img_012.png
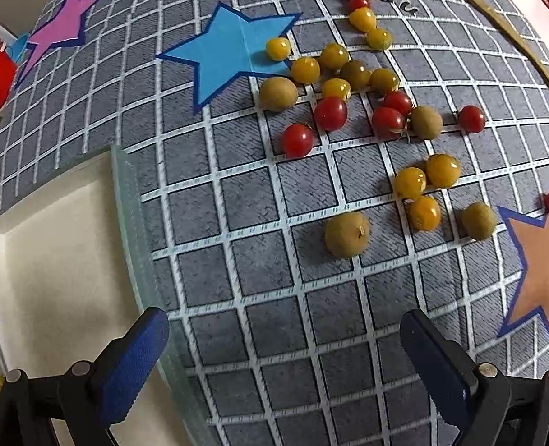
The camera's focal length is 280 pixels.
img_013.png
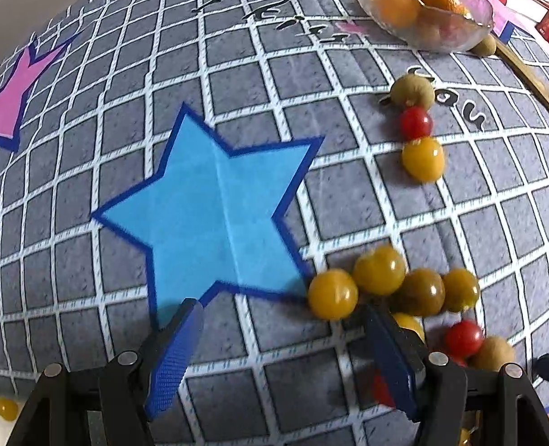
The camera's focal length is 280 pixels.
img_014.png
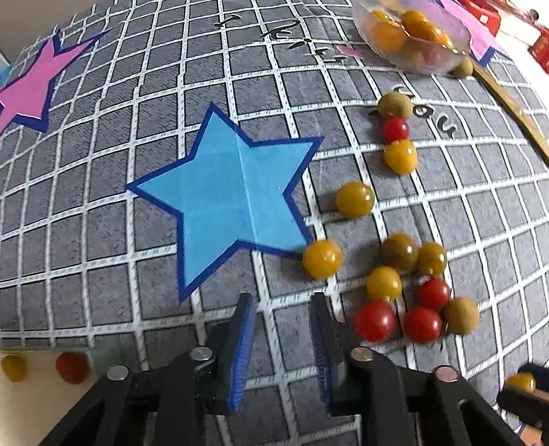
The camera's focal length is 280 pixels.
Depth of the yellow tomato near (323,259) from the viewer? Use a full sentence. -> Along the camera's viewing axis, the yellow tomato near (323,259) is 14.4 cm out.
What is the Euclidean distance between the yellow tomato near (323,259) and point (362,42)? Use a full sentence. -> The direct distance between the yellow tomato near (323,259) and point (362,42) works out to 22.5 cm.
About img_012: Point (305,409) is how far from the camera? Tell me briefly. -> The distance from the camera to point (305,409) is 15.8 cm.
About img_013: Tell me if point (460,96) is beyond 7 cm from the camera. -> yep
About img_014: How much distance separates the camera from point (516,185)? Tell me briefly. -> From the lens, point (516,185) is about 17.8 cm away.
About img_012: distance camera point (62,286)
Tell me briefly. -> Along the camera's viewing axis, point (62,286) is 17.9 cm out.
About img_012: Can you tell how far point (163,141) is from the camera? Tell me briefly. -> The scene depth at point (163,141) is 19.1 cm.
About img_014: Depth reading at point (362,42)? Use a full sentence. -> The distance from the camera to point (362,42) comes out to 22.6 cm.
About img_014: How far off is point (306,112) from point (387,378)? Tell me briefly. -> As the crow flies, point (387,378) to point (306,112) is 17.8 cm.
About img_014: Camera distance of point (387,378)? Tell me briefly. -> In camera coordinates, point (387,378) has a depth of 6.3 cm.
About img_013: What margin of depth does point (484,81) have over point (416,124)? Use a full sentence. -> The additional distance from the camera to point (484,81), beyond point (416,124), is 2.7 cm.
